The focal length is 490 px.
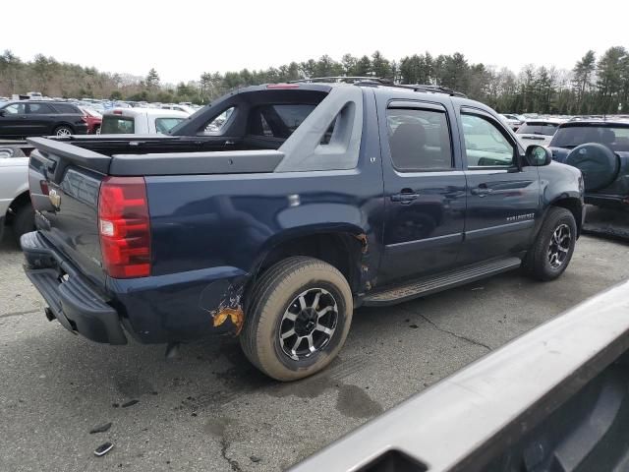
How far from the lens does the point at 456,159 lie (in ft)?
12.9

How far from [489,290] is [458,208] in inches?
60.7

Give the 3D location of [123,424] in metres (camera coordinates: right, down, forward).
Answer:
(-1.06, 1.04, 2.74)

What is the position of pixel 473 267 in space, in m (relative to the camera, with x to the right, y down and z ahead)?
(1.40, 0.28, 4.37)

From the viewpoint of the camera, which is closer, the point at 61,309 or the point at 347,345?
the point at 61,309

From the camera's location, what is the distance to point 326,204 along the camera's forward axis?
3.06 meters

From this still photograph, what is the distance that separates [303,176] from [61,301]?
1.54 metres

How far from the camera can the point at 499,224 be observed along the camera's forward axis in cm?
439

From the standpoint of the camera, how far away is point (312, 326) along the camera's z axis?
3225 millimetres

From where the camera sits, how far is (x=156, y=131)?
26.4 ft

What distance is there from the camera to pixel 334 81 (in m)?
3.87

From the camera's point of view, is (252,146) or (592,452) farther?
(252,146)

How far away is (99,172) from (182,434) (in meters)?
1.45

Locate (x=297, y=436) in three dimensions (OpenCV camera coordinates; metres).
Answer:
(-0.09, 1.09, 2.70)

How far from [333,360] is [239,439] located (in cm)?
103

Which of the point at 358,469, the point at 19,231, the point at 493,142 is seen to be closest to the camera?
the point at 358,469

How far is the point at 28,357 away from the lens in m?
3.39

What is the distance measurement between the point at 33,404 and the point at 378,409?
6.61 ft

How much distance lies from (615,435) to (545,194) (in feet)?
11.9

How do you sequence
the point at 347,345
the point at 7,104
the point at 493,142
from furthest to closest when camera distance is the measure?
the point at 7,104, the point at 493,142, the point at 347,345

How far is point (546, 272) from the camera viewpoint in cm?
518

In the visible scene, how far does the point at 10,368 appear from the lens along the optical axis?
10.7 ft

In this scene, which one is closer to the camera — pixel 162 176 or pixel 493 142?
pixel 162 176
